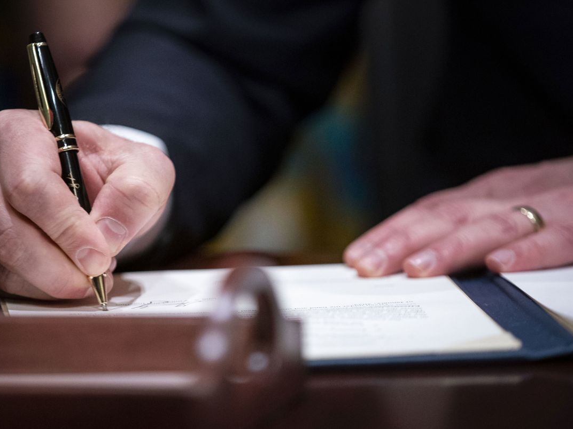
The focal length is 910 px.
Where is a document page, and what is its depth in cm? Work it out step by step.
Position in the image: (319, 309)
Edge pixels: (7, 301), (516, 342)
Apparent size = sqrt((516 - 7)^2 + (342 - 301)^2) = 511 px
True size: about 23.8 cm
Distance from the camera = focal length * true size / apparent size = 910 * 23.8 / 511 = 42.4 cm
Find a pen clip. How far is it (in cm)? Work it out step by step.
Position in the image: (39, 85)
Edge pixels: (31, 44), (48, 129)
Apparent size = sqrt((48 - 31)^2 + (129 - 44)^2) = 87 px
True size: about 4.2 cm
Distance from the camera = focal length * true size / apparent size = 910 * 4.2 / 87 = 43.9 cm
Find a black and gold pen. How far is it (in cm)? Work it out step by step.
Position in the image: (61, 132)
Edge pixels: (34, 34), (106, 309)
Apparent size = sqrt((106 - 34)^2 + (309 - 34)^2) = 284 px
True size: about 13.6 cm
Distance from the camera = focal length * true size / apparent size = 910 * 13.6 / 284 = 43.6 cm
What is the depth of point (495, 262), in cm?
48.0
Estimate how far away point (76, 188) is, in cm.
42.8
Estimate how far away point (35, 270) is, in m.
0.429
